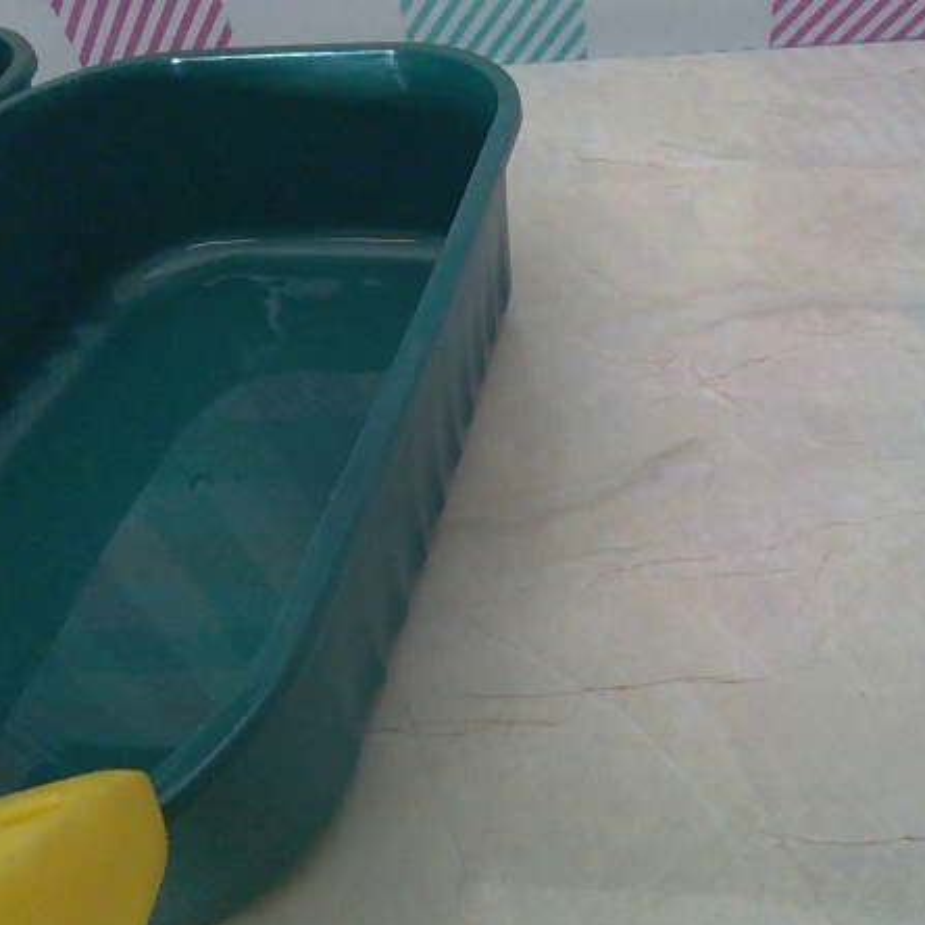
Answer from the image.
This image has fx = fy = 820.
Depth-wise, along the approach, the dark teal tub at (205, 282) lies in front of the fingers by 22 cm.
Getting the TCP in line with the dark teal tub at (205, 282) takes 12 cm to the left and 2 cm up.
